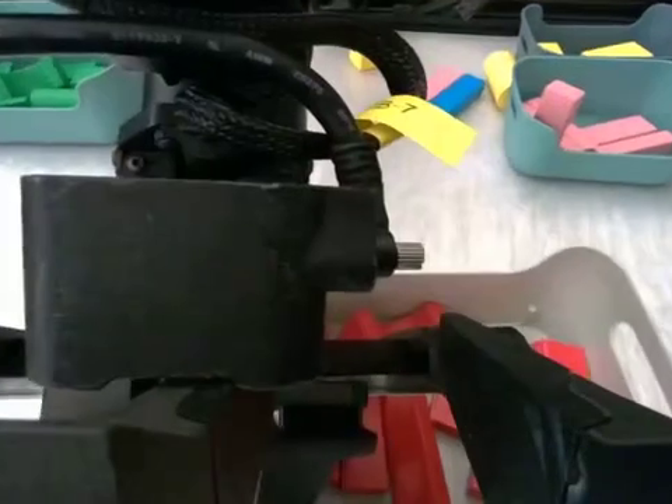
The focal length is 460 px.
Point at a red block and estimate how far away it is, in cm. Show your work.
Position in the image: (413, 450)
Edges: (386, 453), (437, 448)
Apparent size = √((437 - 386)² + (453 - 448)²) = 51 px
Physical size ≈ 2.8 cm
Distance = focal length × physical size / apparent size = 460 × 2.8 / 51 = 25.3 cm
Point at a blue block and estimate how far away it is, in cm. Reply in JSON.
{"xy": [457, 97], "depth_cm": 45.4}
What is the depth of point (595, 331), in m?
0.270
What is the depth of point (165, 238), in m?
0.075
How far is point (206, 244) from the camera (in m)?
0.076
